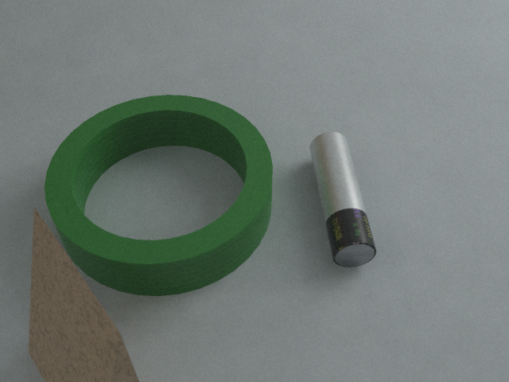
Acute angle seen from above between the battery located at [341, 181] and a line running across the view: 85°
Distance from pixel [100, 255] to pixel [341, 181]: 10.7 cm
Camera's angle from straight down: 40°
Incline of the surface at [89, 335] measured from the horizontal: 71°
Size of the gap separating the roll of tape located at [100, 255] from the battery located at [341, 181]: 2.1 cm
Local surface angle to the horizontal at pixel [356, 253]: 90°
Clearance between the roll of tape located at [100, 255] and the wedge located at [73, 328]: 1.5 cm
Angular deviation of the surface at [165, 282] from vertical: 0°
